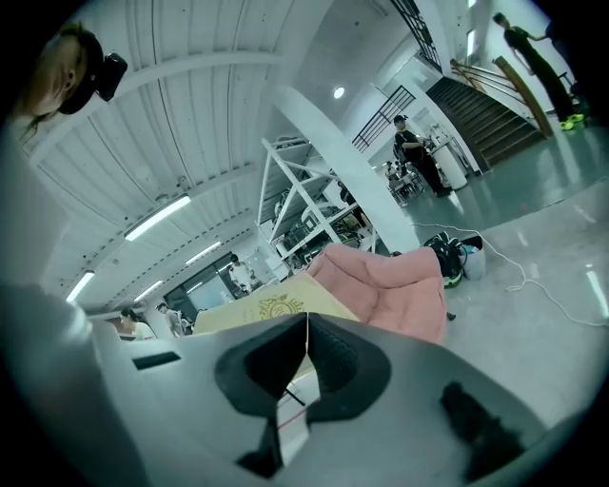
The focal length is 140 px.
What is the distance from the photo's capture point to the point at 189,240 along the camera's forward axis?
3.440 meters

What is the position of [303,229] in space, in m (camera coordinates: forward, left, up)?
(1.761, 0.060, 0.161)

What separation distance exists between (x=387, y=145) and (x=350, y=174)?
5493mm

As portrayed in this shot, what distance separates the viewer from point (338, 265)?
3.281 feet

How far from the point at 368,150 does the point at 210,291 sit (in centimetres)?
816.3

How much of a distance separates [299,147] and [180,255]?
14.446ft

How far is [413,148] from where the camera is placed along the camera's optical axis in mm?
1965

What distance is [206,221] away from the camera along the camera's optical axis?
10.818ft

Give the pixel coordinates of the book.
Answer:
(272, 306)

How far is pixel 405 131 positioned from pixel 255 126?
9.018 ft

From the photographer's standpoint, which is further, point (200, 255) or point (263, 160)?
point (200, 255)

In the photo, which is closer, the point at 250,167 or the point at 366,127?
the point at 250,167

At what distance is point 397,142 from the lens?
7.151ft

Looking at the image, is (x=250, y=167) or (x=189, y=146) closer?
(x=189, y=146)

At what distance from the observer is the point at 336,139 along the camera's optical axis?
48.26 inches

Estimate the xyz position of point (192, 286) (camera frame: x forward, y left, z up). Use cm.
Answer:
(403.2, 393.6, -150.5)

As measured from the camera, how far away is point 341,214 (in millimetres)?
1268

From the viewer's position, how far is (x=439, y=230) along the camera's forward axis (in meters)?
1.347
